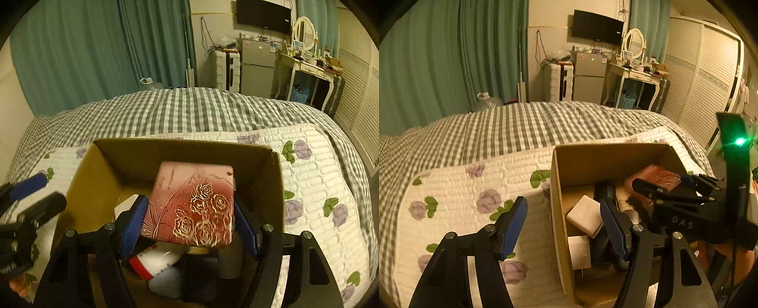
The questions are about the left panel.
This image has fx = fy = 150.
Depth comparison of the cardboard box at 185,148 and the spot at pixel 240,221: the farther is the cardboard box at 185,148.
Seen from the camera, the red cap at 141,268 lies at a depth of 121 millimetres.
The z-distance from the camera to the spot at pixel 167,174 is 120 millimetres.
